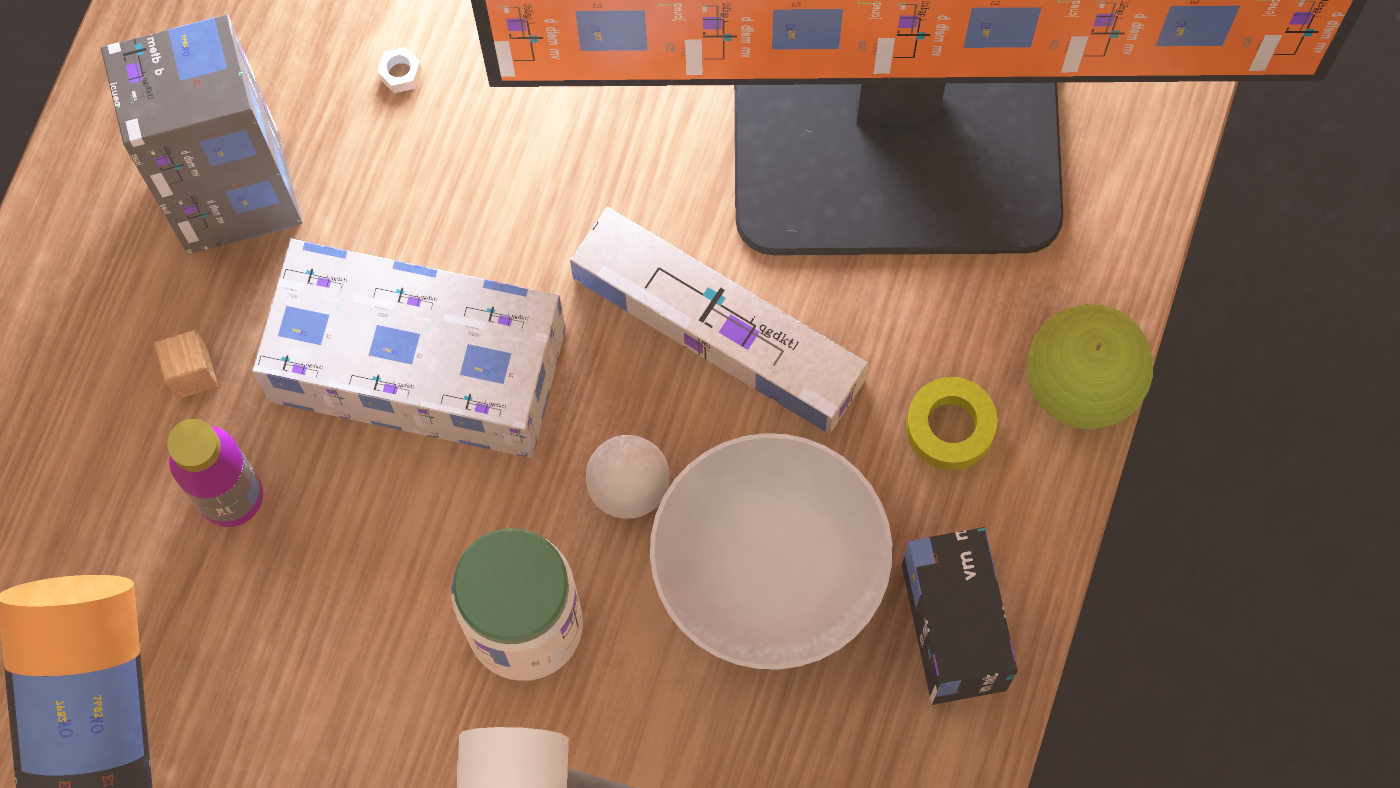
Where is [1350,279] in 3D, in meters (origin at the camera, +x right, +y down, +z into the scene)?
(0.660, -0.116, 2.597)

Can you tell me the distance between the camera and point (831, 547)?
1.65 metres

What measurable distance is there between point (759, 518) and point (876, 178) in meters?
0.25

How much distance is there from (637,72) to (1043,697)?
474 mm

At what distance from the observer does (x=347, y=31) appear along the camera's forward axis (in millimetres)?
1770

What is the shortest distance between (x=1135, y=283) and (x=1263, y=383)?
0.90 metres

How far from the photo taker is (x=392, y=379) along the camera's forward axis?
1.62m

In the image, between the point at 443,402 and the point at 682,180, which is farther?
the point at 682,180

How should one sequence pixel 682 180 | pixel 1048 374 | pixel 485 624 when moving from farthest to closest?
pixel 682 180 → pixel 1048 374 → pixel 485 624

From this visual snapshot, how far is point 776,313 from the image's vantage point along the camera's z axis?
5.465 feet

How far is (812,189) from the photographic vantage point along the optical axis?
1721 mm

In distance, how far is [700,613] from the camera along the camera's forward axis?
1628 millimetres

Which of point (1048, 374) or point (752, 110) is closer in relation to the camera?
point (1048, 374)

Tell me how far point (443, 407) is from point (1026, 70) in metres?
0.43

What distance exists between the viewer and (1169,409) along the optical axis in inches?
100.74

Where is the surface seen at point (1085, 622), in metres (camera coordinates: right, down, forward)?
(0.376, 0.223, 2.496)

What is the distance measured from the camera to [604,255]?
1.68m

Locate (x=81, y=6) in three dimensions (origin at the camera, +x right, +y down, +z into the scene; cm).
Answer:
(-65.3, -40.9, 270.1)

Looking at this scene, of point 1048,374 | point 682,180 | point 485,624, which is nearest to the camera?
point 485,624

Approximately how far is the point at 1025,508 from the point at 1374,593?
3.137ft

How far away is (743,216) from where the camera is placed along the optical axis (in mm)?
1716

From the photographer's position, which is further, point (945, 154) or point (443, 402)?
point (945, 154)

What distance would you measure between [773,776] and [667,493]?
19.1 cm
